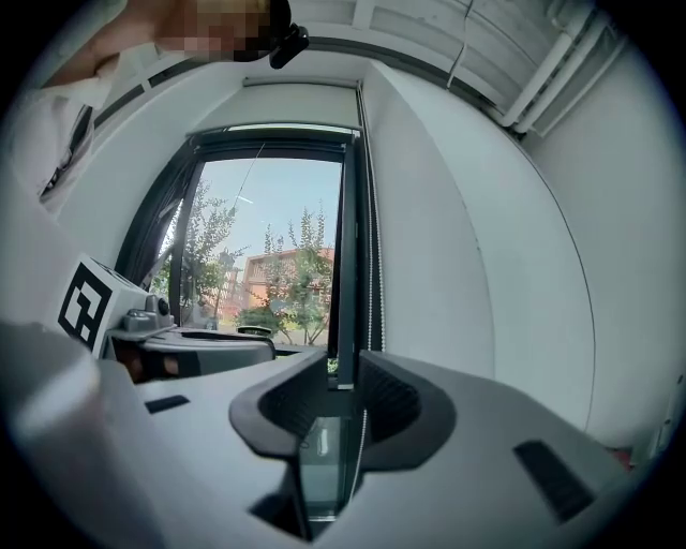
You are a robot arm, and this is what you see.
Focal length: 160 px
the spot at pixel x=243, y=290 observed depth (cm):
51.8
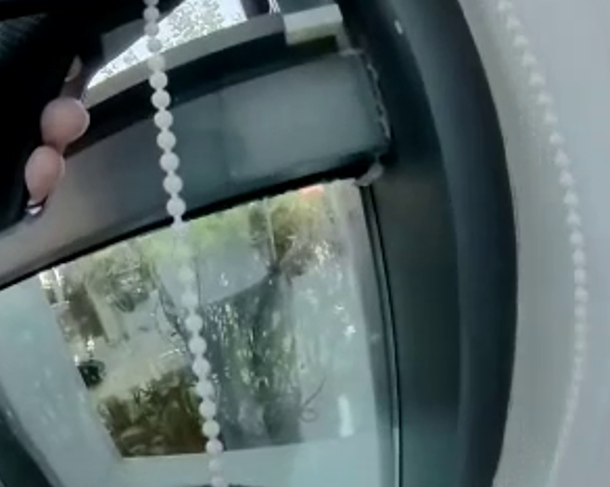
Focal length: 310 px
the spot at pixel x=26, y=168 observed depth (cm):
8.6
